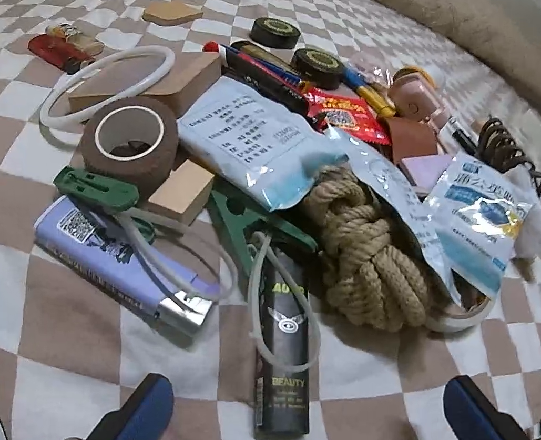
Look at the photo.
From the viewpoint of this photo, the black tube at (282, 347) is 4.3 in away.
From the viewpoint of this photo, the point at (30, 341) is 3.3 in away.
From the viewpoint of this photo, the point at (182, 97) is 5.8 in away.
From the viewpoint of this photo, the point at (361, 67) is 11.3 in away.
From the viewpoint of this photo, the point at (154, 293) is 4.1 in away.
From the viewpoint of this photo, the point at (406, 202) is 5.5 in away.
